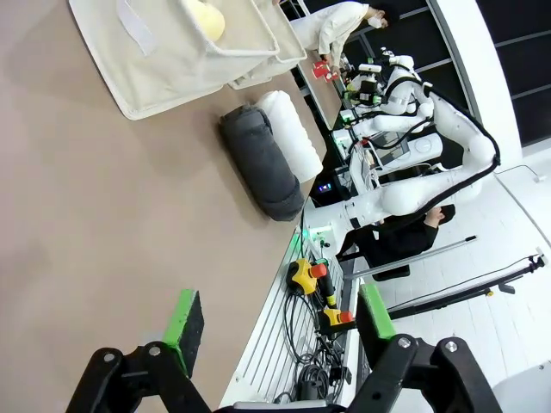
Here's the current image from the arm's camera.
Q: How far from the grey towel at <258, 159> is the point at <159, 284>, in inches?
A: 10.4
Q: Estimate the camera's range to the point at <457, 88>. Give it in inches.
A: 146.9
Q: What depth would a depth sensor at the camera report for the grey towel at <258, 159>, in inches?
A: 19.4
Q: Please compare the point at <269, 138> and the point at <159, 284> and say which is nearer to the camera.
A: point at <159, 284>
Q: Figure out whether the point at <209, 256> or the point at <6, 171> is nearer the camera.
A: point at <6, 171>
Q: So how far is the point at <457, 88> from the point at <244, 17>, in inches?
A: 175.6
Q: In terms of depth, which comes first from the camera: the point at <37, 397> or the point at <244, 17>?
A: point at <37, 397>
